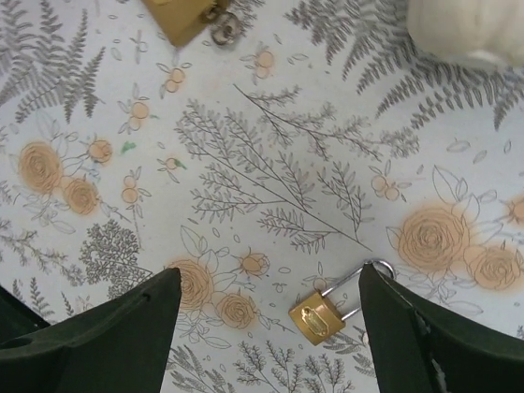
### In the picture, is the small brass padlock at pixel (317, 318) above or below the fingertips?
Below

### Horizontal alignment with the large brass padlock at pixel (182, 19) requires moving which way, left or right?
Left

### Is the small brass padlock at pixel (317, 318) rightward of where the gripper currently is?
Yes

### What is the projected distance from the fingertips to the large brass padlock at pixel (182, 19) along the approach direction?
About 15.7 centimeters

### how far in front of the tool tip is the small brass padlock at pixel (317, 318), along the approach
About 2.9 centimeters

